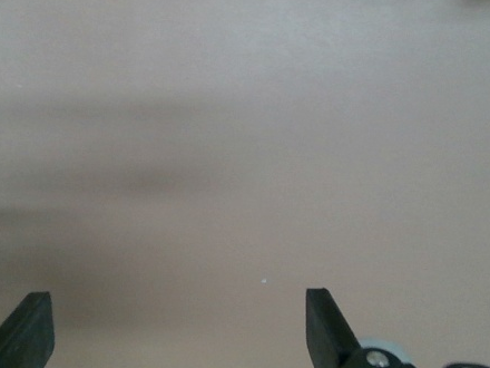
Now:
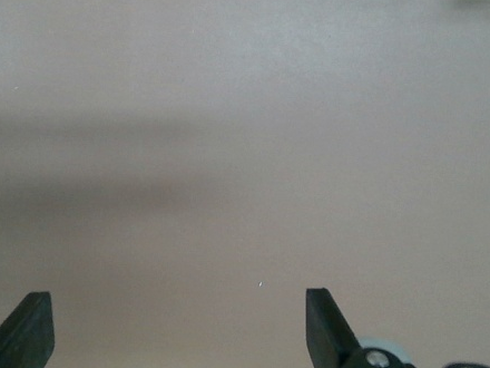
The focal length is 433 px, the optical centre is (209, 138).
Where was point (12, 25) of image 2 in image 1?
[15, 22]
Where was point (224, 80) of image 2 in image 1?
[229, 79]
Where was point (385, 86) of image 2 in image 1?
[391, 85]
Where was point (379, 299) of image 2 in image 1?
[382, 296]
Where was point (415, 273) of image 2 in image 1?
[418, 271]
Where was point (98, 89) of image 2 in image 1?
[102, 88]
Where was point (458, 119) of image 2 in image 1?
[464, 119]
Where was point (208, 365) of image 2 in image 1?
[212, 360]
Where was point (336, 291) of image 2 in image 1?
[338, 289]
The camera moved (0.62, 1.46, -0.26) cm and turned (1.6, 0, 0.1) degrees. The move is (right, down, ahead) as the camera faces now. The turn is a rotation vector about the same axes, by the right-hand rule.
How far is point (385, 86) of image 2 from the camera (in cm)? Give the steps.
Match in image 1: (391, 85)
Lens distortion: small
Corrected for the turn = (391, 85) rotated by (-1.6, 0, -0.1) degrees = (390, 97)
Parallax in y = 97 − 86 = 11 px
Pixels from centre = 97 − 138 = -41 px
Depth = (focal length × move down − pixels from centre × move ahead) ÷ parallax = (433 × 1.46 − (-41) × (-0.26)) ÷ 11 = (632.18 − 10.66) ÷ 11 = 621.52 ÷ 11 = 56.5 cm
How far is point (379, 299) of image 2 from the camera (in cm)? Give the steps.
Match in image 1: (382, 296)
Lens distortion: small
Corrected for the turn = (382, 296) rotated by (-1.6, 0, -0.1) degrees = (384, 310)
Parallax in y = 310 − 299 = 11 px
Pixels from centre = 310 − 138 = 172 px
Depth = (focal length × move down − pixels from centre × move ahead) ÷ parallax = (433 × 1.46 − 172 × (-0.26)) ÷ 11 = (632.18 − (-44.72)) ÷ 11 = 676.9 ÷ 11 = 61.5 cm
